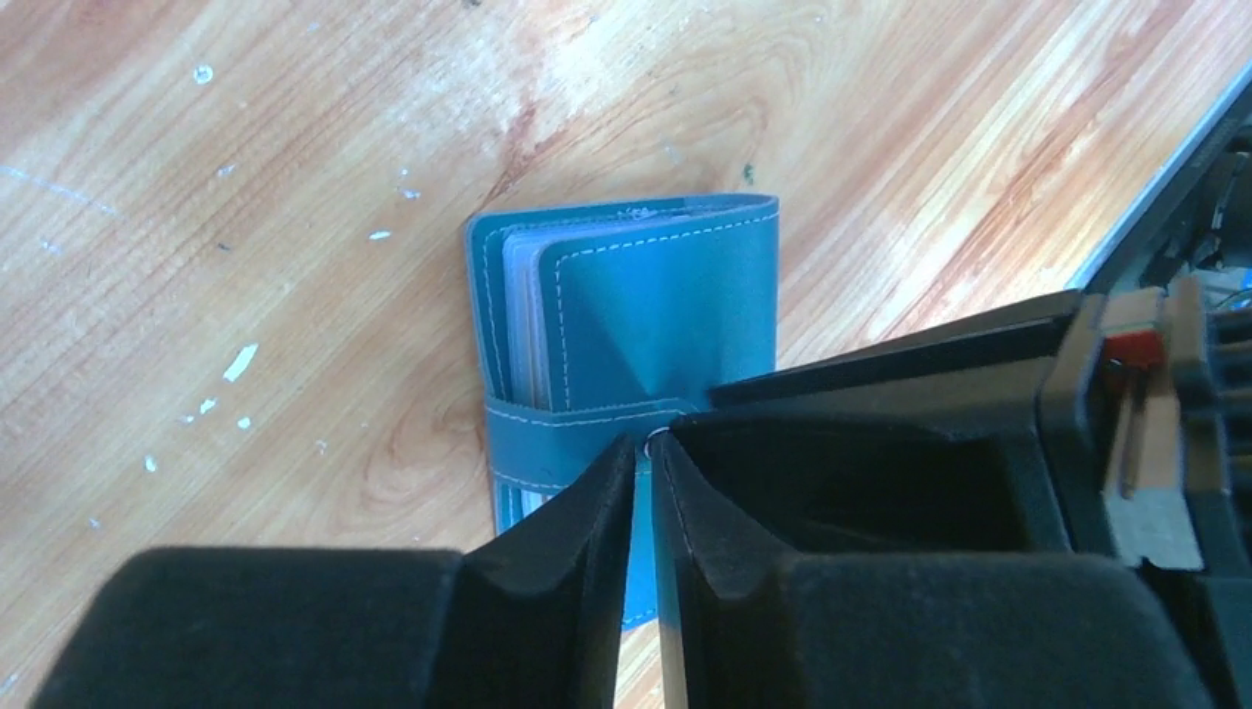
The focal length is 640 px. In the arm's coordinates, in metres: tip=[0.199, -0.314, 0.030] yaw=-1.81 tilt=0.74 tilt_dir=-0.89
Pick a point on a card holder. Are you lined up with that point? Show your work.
Card holder: pixel (623, 288)
Where the gripper would land if lowered vertically: (634, 440)
Gap right in the image ≈ -0.001 m
Gap up in the image ≈ 0.035 m
Image right, in the arm's axes = (cos(yaw), sin(yaw)) = (cos(-1.81), sin(-1.81)) = (-0.237, -0.972)
Image up, in the arm's axes = (-sin(yaw), cos(yaw)) = (0.972, -0.237)
Move = gap right × image right + gap up × image up = -0.001 × (-0.237, -0.972) + 0.035 × (0.972, -0.237) = (0.034, -0.007) m
New position = tip + move = (0.199, -0.314) + (0.034, -0.007) = (0.233, -0.321) m
Length of the move = √(0.034² + (-0.007)²) = 0.035 m
Lined up (within 0.02 m)? 0.035 ≥ 0.02, so no
